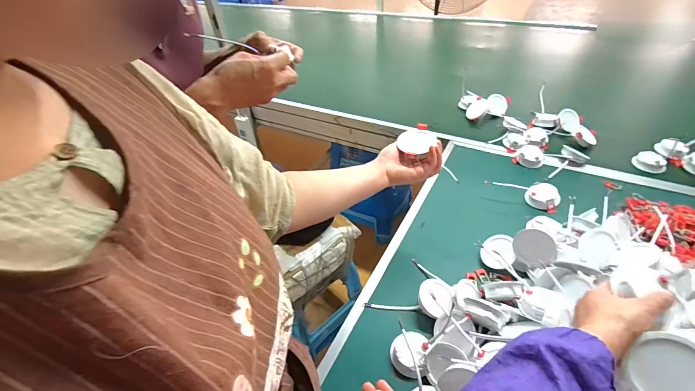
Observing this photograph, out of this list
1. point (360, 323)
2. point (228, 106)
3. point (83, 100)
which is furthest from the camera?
point (360, 323)

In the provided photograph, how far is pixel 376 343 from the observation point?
0.58 m

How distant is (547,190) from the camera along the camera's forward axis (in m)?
0.79

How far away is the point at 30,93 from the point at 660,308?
1.906 ft

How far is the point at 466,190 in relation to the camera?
851 millimetres

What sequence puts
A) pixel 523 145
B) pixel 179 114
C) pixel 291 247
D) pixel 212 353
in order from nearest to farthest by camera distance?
pixel 212 353, pixel 179 114, pixel 523 145, pixel 291 247

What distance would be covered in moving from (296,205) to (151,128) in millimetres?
230

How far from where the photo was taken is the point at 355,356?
571 millimetres

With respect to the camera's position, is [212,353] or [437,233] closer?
[212,353]

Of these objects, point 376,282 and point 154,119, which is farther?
point 376,282

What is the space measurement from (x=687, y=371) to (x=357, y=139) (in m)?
1.06

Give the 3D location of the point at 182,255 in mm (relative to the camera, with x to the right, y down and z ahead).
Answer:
(-118, 43, 234)

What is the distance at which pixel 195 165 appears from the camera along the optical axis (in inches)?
11.39

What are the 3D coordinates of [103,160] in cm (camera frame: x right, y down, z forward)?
(-15.4, -2.2, 20.6)

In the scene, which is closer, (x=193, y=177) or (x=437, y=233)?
(x=193, y=177)

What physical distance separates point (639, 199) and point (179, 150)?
97.8cm

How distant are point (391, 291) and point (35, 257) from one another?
1.903 feet

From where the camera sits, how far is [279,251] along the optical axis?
1.03 metres

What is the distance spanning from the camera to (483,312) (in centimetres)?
52.0

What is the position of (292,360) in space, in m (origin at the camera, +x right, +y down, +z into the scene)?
(-0.065, 0.195, 0.385)

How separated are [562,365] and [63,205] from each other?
37.9 centimetres

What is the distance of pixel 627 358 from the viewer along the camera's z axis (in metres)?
0.33

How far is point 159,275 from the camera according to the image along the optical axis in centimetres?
21.1
